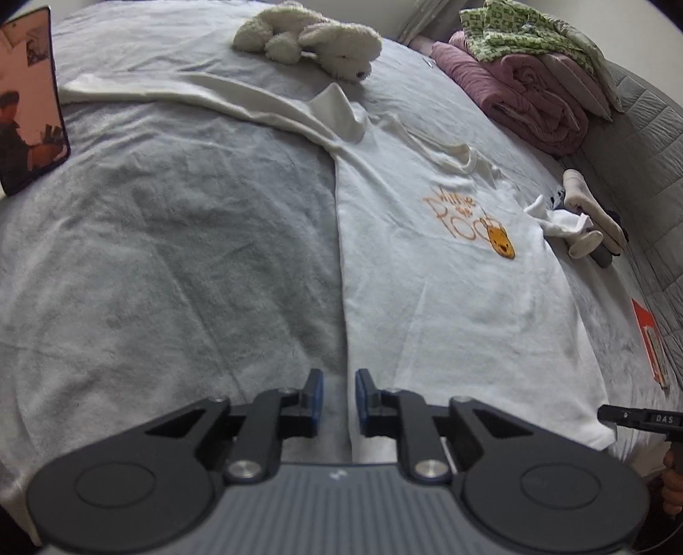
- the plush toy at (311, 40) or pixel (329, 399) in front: Pixel (329, 399)
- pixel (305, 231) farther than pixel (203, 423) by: 0.16 metres
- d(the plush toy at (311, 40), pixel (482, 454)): 0.60 metres
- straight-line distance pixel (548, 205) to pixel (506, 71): 0.60 metres
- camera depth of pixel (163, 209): 0.20 metres
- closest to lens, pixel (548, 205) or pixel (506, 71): Pixel (548, 205)
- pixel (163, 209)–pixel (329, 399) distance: 0.17 metres
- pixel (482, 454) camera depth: 0.06 metres
